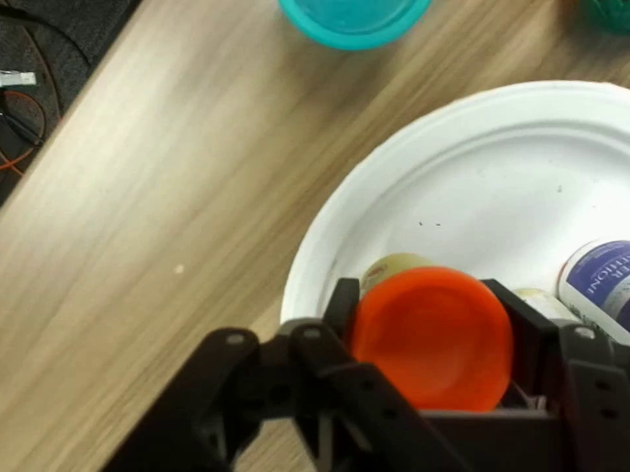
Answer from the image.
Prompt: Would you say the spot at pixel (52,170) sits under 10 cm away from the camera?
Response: No

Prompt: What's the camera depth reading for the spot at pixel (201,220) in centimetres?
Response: 21.6

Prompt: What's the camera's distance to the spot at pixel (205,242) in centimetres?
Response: 21.9

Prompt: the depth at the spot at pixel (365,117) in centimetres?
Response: 20.4

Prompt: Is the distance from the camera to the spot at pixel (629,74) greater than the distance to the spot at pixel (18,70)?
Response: No

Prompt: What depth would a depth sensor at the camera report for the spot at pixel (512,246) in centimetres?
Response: 22.5

